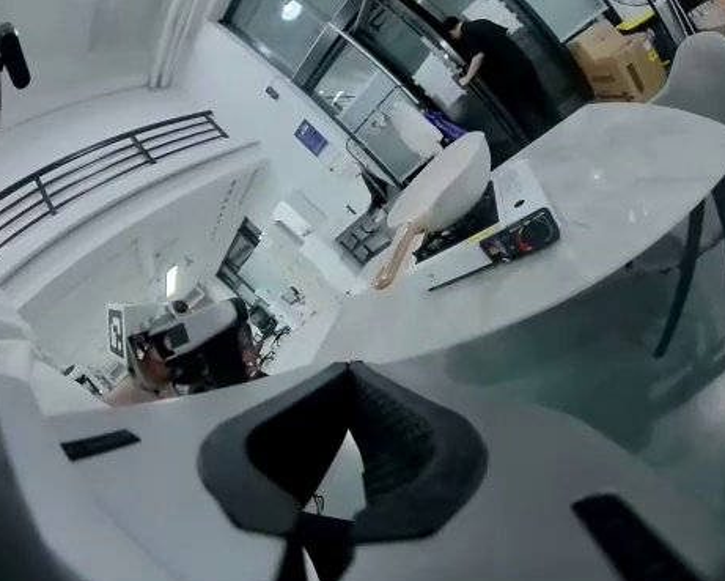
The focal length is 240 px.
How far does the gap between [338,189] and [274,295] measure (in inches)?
128.79

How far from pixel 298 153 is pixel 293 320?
11.705ft

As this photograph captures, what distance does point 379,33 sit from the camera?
69.30 inches

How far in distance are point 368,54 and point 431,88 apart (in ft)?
2.774

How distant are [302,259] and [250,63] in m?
2.957

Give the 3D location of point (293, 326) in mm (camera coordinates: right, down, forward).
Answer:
(-1551, 844, 5295)

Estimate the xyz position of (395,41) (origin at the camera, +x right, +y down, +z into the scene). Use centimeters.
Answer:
(42.3, -274.3, 179.2)

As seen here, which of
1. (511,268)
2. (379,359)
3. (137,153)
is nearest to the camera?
(511,268)

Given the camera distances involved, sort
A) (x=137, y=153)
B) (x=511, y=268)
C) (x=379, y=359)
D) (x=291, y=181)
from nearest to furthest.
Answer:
1. (x=511, y=268)
2. (x=379, y=359)
3. (x=137, y=153)
4. (x=291, y=181)

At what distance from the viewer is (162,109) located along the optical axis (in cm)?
217.7

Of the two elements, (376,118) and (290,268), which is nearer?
(376,118)

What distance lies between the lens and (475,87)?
6.218 ft

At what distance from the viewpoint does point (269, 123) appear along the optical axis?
262.4 centimetres

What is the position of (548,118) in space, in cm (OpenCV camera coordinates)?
(211.3, -178.7, 183.8)

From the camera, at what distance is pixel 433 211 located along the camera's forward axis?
401 millimetres

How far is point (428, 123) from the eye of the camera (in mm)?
1978

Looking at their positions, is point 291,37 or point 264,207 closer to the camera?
point 291,37

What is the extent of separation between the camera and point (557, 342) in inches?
10.81

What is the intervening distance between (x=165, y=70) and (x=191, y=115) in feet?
3.396

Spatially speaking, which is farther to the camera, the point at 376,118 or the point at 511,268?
the point at 376,118

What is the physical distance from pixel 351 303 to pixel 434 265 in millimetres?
511

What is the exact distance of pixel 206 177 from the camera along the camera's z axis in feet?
7.399

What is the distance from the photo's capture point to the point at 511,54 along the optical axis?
1.509 m
